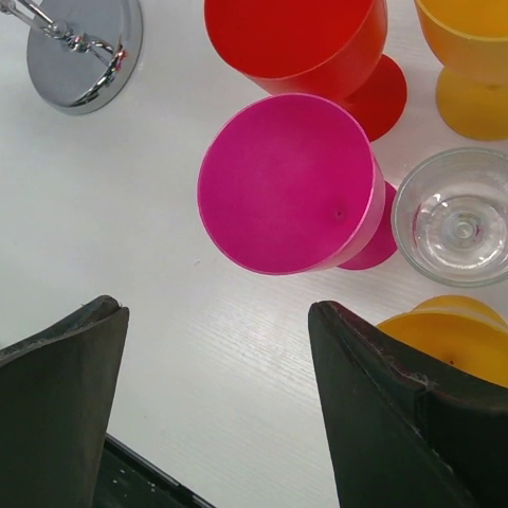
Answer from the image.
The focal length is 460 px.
[request] Hooking the yellow goblet located at [503, 42] and towing it leftward across the picture would take it which way, away from the centre or toward the centre?
[reply] Toward the centre
[request] If someone said the camera shows the pink cup located at [294, 193] on the gripper's right, would you agree or disagree?
[reply] Agree
[request] For a loop over y counting down from height-1 in top-left-origin pixel coordinates, which is reached first, the pink cup located at [294, 193] or the red cup located at [304, 44]?
[reply] The pink cup
[request] Suppose the image were accidentally flipped horizontally. Would the pink cup located at [294, 193] then show up to the right or left of the yellow goblet located at [503, 42]?
[reply] Right
